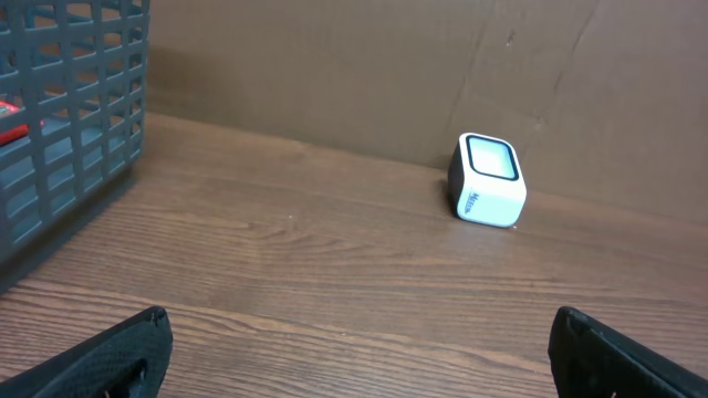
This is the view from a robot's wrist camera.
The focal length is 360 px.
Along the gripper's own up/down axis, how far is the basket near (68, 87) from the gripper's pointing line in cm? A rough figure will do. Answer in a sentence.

I'd say 3 cm up.

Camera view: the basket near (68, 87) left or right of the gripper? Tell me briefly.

Left!

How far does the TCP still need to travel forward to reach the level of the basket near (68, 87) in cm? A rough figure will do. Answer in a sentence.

That'd be 19 cm.

